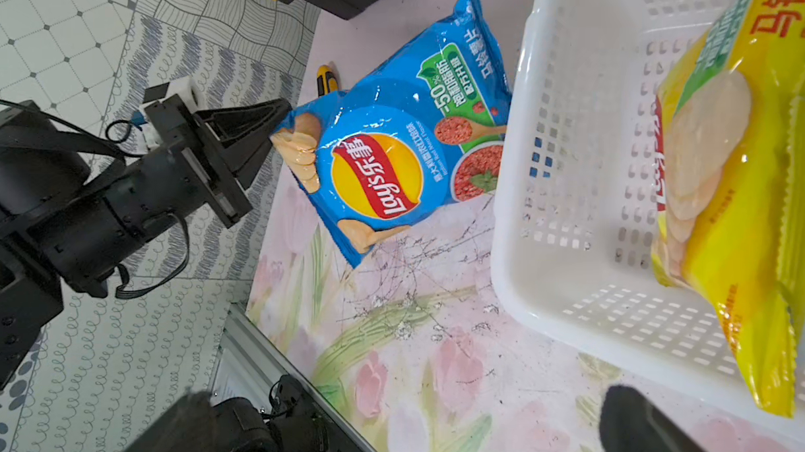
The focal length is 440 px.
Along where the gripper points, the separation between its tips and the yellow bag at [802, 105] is 7.5 cm.
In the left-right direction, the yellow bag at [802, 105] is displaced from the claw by 12.9 cm right.
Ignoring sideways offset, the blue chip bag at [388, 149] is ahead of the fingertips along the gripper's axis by 27.1 cm.
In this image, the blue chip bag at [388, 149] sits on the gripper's left.
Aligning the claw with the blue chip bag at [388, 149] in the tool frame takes 1.4 cm left and 6.8 cm down.
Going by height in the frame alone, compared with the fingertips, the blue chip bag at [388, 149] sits higher.
